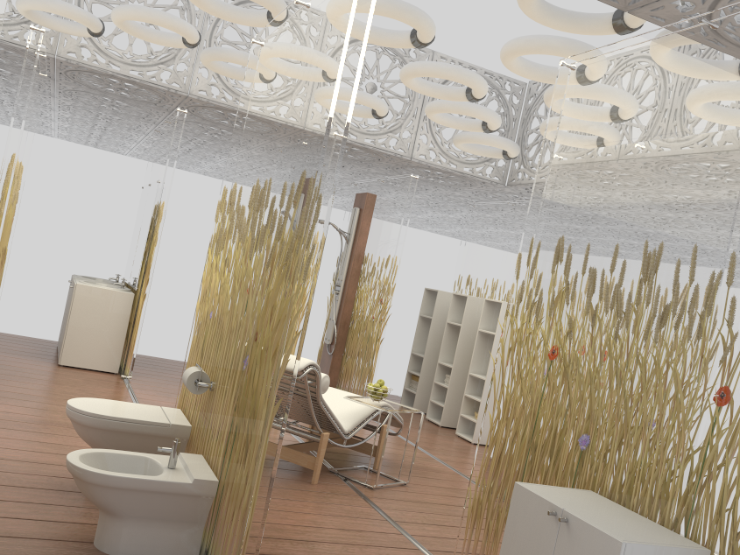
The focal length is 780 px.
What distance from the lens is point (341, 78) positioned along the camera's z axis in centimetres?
307

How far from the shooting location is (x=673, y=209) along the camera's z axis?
9.65 ft

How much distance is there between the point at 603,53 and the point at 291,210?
5.28ft

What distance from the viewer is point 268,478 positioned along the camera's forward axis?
2917 mm

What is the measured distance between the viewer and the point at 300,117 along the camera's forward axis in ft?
10.6

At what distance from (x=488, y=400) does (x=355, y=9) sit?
1.94m

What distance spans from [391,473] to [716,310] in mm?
3562

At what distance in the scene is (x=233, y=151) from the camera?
14.5ft

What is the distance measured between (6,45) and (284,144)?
488cm

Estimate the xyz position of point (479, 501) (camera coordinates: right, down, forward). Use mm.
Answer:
(523, 1070, 3698)

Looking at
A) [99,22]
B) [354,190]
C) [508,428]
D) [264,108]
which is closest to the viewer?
[508,428]

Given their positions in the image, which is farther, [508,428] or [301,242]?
[508,428]

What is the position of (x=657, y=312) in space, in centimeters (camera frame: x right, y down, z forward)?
(107, 13, 290)

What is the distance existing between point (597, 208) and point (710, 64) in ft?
2.34

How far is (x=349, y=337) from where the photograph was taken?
29.3 feet

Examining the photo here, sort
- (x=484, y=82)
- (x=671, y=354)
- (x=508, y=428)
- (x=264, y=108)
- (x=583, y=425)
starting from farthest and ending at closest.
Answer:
(x=484, y=82), (x=264, y=108), (x=508, y=428), (x=583, y=425), (x=671, y=354)

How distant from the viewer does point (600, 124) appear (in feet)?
11.3

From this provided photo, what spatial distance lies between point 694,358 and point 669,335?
15cm

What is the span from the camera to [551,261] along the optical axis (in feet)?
11.7

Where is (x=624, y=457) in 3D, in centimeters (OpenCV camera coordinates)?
(95, 67, 290)

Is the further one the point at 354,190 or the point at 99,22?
the point at 354,190

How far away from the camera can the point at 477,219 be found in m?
9.34

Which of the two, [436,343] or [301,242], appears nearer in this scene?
[301,242]
